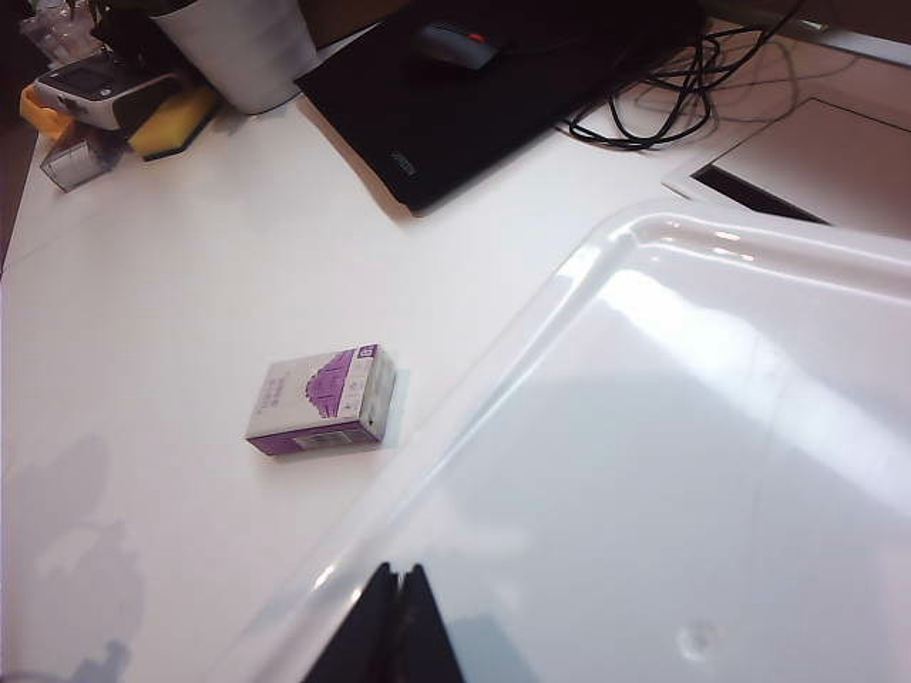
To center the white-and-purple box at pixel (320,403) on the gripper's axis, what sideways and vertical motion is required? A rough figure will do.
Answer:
Shift 73 mm left and 133 mm down.
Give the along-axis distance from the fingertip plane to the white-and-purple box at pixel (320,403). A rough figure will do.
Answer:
219 mm ahead.
